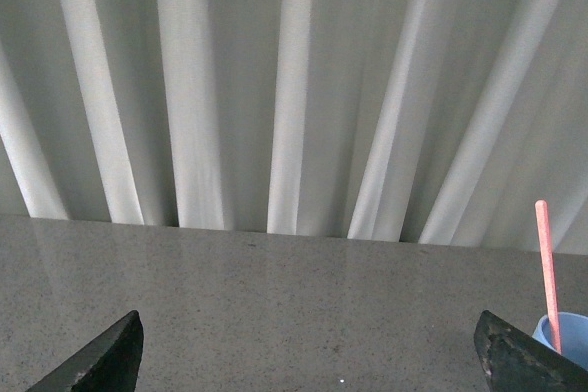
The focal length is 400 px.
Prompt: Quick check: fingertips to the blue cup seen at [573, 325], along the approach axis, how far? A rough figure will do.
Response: 205 millimeters

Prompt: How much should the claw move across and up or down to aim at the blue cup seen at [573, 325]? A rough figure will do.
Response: 280 millimeters to the right; 185 millimeters down

